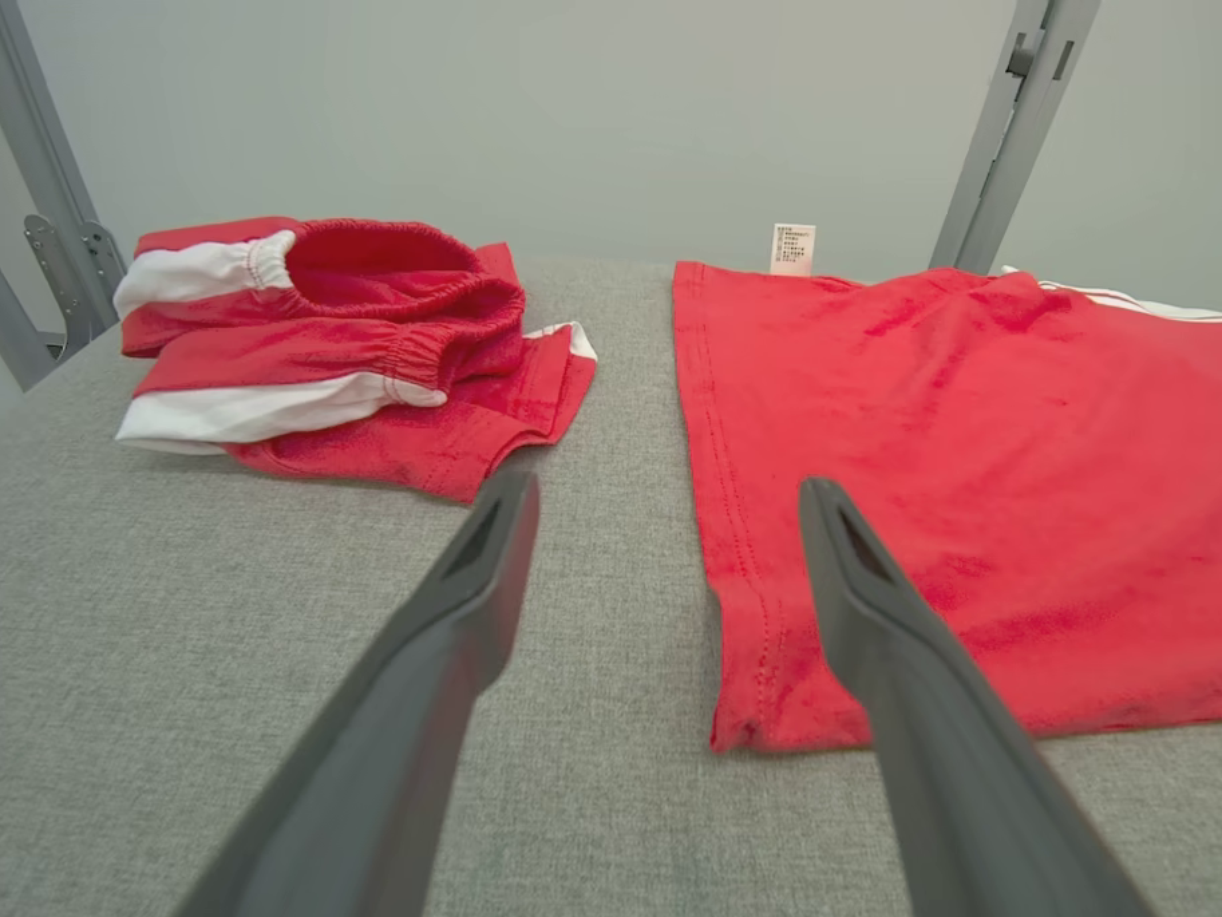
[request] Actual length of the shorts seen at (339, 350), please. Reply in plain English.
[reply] Maybe 0.200 m.
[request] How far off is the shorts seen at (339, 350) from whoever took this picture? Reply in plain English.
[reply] It's 0.226 m away.
